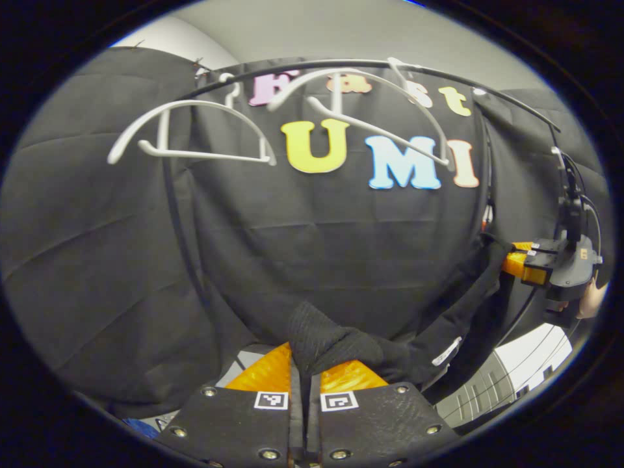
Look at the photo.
farther of the spot at pixel column 125, row 203 and the spot at pixel column 331, row 367: the spot at pixel column 125, row 203
the spot at pixel column 355, row 375 depth value: 8.0 centimeters
the spot at pixel column 348, row 372 distance from viewpoint: 8.3 centimeters
more distant: the spot at pixel column 138, row 331 or the spot at pixel column 314, row 372: the spot at pixel column 138, row 331
direct distance the spot at pixel column 138, row 331–the spot at pixel column 125, row 203: 53.9 centimeters
